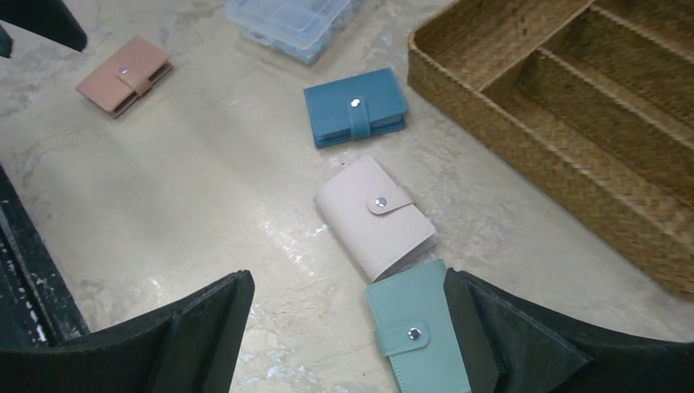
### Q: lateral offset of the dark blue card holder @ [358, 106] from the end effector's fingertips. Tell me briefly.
About 1.1 centimeters right.

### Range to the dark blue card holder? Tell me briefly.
38.7 centimeters.

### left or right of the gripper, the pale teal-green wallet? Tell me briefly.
From what I can see, right.

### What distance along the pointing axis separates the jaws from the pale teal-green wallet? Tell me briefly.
The pale teal-green wallet: 5.6 centimeters.

